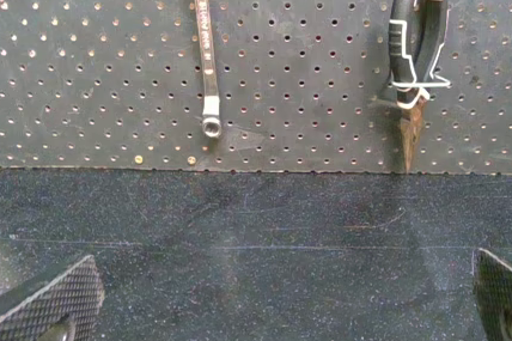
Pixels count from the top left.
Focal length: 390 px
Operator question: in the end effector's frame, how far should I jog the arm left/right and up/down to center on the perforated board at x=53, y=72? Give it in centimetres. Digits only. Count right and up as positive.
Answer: (-21.6, -3.1)
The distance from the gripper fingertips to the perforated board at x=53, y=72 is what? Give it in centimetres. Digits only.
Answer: 32.9
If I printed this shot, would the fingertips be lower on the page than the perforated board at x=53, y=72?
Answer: yes
